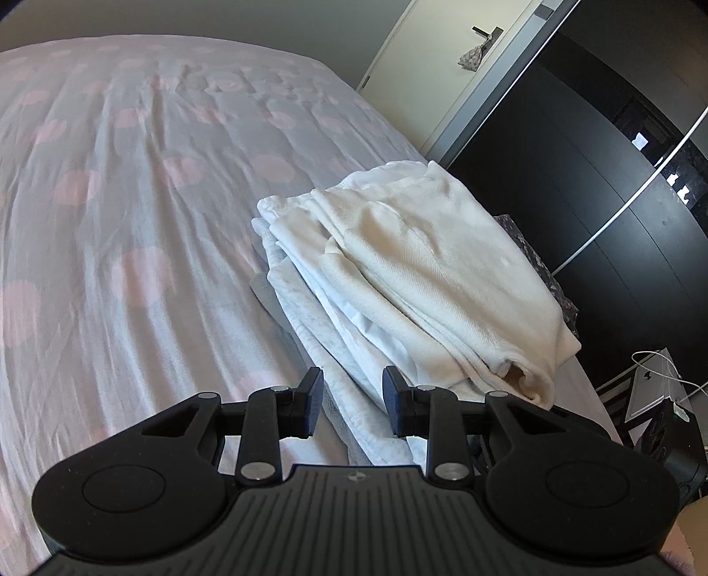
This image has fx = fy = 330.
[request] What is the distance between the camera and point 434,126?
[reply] approximately 70.7 inches
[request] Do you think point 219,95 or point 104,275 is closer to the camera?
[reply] point 104,275
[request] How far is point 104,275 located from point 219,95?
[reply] approximately 19.4 inches
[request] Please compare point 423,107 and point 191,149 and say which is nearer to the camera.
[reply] point 191,149
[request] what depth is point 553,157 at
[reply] approximately 52.7 inches
